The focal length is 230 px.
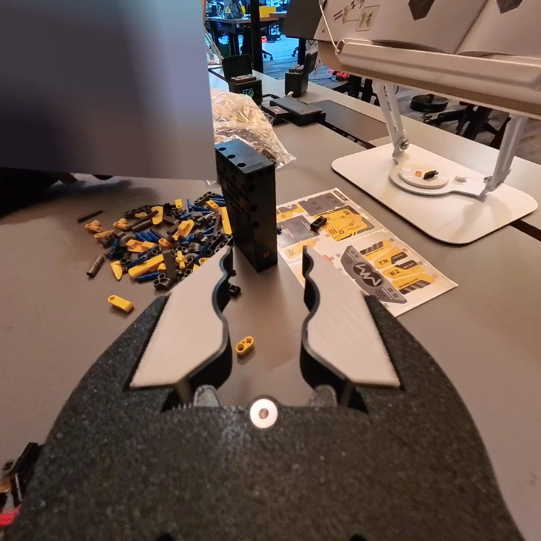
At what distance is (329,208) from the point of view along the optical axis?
0.294 m

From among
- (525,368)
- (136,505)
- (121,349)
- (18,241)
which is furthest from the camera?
(18,241)

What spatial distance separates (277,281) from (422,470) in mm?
183

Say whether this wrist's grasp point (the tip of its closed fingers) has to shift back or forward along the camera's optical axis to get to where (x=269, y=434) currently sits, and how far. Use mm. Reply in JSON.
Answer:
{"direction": "back", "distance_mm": 104}

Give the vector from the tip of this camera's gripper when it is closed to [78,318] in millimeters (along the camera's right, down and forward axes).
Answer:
(-172, 58, 50)

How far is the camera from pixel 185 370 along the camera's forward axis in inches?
2.56

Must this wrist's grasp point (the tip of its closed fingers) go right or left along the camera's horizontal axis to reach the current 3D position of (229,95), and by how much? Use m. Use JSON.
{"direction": "left", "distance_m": 0.071}

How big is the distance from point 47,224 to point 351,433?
403 mm

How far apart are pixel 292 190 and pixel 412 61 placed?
0.173 meters

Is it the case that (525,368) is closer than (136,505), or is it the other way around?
(136,505)

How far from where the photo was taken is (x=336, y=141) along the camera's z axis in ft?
1.396

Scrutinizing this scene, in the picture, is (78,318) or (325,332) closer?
(325,332)

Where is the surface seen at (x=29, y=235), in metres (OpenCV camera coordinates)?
(-0.299, -0.044, 0.281)

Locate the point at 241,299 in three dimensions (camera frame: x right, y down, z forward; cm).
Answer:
(-2.7, 2.7, 21.0)

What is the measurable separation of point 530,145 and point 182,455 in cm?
308.5

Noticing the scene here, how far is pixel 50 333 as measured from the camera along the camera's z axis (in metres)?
0.195

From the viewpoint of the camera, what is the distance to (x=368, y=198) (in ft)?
1.004

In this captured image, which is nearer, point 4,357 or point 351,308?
point 351,308

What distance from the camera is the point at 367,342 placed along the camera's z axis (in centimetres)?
7.4

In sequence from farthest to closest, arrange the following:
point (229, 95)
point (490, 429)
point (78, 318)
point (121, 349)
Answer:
point (229, 95)
point (78, 318)
point (490, 429)
point (121, 349)

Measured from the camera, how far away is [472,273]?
0.718 ft

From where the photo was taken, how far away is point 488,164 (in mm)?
346

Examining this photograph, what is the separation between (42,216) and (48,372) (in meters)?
0.243

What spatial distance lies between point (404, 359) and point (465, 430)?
2.0 centimetres

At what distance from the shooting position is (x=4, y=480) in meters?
0.133

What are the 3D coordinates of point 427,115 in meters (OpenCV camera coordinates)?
(1.709, -1.685, 2.465)

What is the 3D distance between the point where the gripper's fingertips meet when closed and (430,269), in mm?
174
